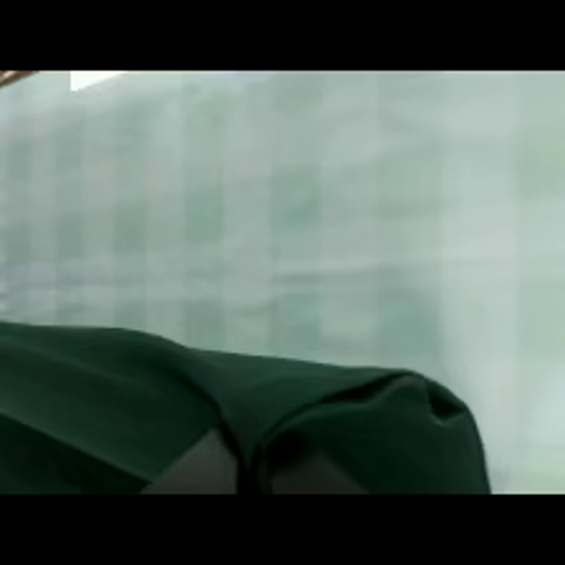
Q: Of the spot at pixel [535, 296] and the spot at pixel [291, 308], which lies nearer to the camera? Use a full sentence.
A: In the depth comparison of the spot at pixel [535, 296] and the spot at pixel [291, 308], the closer one is the spot at pixel [535, 296].
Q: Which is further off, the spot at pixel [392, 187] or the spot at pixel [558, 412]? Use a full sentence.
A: Of the spot at pixel [392, 187] and the spot at pixel [558, 412], the more distant from the viewpoint is the spot at pixel [392, 187].
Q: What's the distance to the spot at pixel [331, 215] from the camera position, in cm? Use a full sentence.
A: The spot at pixel [331, 215] sits 36.4 centimetres from the camera.
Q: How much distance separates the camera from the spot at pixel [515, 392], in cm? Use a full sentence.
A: Relative to the camera, the spot at pixel [515, 392] sits at a depth of 30.5 centimetres.
